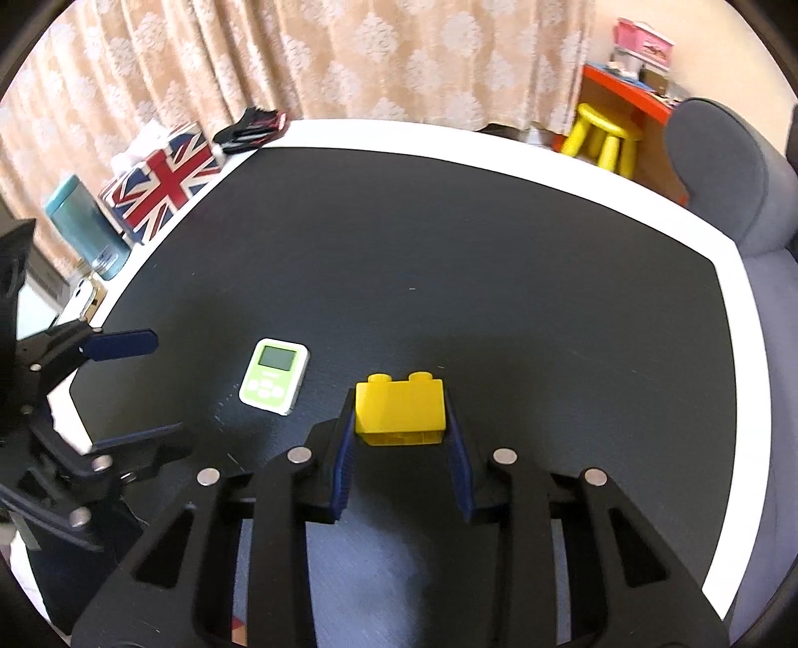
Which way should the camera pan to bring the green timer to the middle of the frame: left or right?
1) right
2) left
2)
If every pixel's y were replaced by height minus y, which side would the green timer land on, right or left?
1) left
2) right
1)
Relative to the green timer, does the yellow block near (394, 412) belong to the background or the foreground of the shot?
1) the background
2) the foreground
2)
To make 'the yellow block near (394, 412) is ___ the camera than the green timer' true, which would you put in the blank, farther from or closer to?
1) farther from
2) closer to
2)
